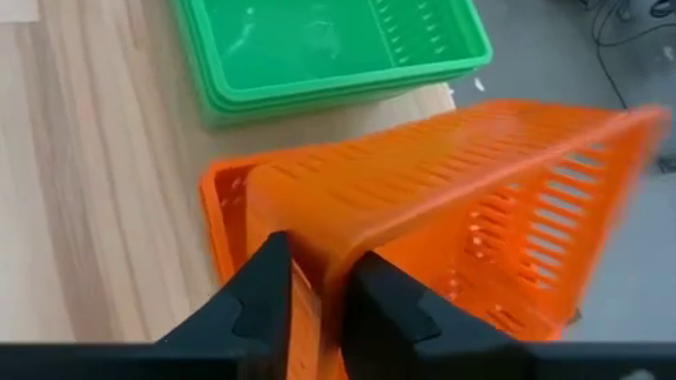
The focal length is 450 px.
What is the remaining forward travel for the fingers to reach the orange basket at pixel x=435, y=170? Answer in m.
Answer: Roughly 0.017 m.
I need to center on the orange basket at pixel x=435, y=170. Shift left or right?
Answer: That's right.
